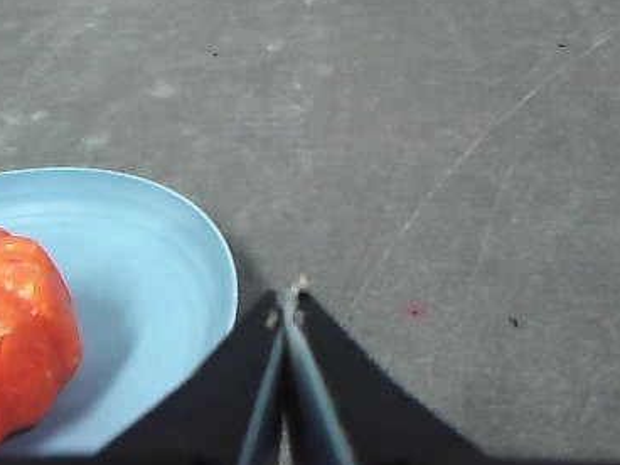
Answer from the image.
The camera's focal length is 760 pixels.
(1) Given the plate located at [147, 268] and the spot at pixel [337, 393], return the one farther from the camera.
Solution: The plate located at [147, 268], it's more distant.
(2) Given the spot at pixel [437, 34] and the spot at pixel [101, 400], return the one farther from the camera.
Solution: The spot at pixel [437, 34], it's more distant.
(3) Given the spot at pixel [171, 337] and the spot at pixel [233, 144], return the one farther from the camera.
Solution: The spot at pixel [233, 144], it's more distant.
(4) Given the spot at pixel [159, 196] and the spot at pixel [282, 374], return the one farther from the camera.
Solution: The spot at pixel [159, 196], it's more distant.
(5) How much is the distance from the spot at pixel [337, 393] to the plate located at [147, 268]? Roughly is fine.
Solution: ~0.24 m
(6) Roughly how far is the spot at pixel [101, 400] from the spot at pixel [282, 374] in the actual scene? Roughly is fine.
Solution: Estimated: 0.18 m.
